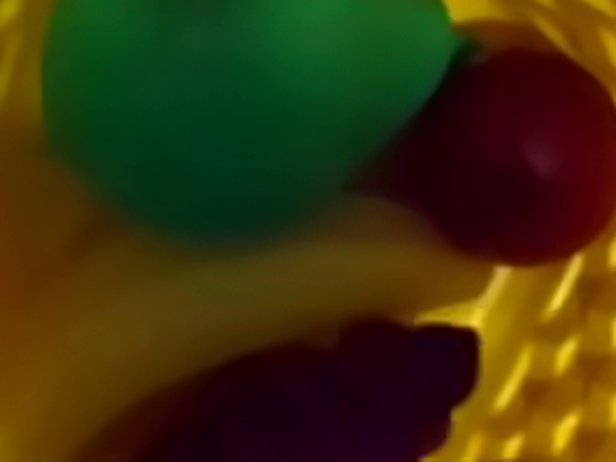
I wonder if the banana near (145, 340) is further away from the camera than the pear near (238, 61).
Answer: Yes
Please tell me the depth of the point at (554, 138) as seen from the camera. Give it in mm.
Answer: Approximately 171 mm
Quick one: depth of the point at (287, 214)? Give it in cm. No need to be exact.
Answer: Approximately 17 cm
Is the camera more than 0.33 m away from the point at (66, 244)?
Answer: No
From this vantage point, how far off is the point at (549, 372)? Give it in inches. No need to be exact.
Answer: Approximately 8 in
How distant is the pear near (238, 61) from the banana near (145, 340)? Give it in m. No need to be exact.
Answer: Approximately 0.06 m
